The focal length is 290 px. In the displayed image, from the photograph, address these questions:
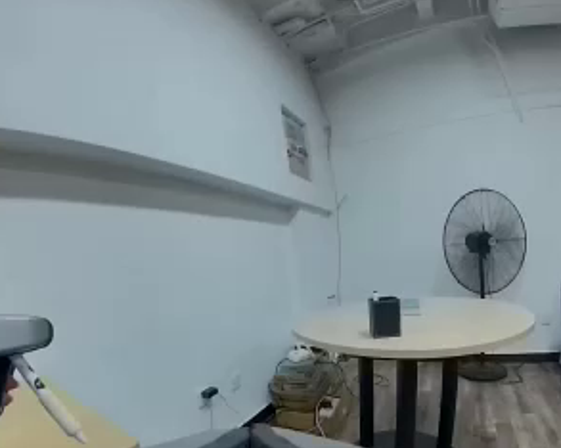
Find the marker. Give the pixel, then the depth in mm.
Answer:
[44, 399], 151 mm

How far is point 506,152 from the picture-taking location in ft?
7.031

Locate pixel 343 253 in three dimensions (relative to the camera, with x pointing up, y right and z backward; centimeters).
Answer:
(-27.3, 60.5, -274.4)

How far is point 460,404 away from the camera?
1.479 meters

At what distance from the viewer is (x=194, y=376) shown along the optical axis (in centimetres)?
118.9

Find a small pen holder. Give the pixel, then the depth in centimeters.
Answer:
(383, 314), 83.7 centimeters

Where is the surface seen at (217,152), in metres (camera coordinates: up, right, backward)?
(0.362, -0.307, -1.428)

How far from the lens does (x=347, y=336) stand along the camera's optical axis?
91.0 centimetres

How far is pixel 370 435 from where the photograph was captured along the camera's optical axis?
119.8cm

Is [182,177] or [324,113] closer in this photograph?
[182,177]

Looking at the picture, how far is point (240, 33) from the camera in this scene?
1.874 meters

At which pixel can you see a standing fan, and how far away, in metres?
(485, 247), 1.961 metres

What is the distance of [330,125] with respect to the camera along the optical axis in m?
2.940

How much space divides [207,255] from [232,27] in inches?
59.78

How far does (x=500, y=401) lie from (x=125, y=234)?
7.656 feet

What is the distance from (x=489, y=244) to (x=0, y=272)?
8.921ft

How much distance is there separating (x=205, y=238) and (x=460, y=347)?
1.193m

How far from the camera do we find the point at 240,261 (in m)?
1.660

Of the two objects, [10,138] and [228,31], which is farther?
[228,31]

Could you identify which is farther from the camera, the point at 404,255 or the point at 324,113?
the point at 324,113
